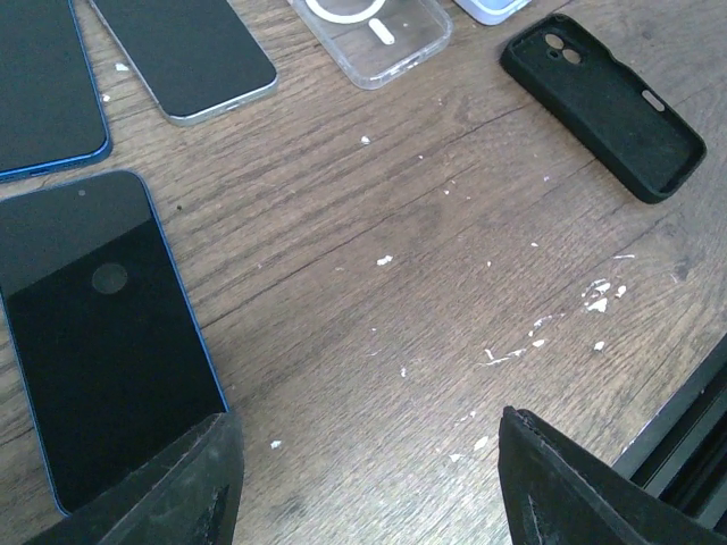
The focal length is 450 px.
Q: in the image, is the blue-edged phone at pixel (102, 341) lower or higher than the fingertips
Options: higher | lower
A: higher
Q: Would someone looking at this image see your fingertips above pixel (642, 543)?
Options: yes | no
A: yes
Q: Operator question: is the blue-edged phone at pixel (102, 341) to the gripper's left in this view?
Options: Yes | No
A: Yes
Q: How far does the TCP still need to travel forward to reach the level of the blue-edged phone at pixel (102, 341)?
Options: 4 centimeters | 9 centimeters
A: 9 centimeters
